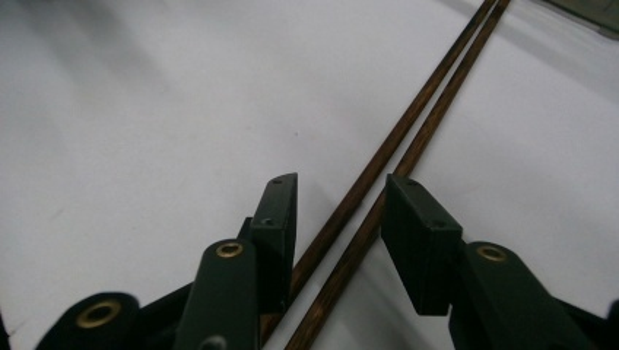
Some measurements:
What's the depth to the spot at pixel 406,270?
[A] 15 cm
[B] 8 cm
B
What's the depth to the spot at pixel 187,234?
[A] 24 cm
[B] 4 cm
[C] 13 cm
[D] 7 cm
C
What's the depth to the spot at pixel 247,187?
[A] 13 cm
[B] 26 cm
A
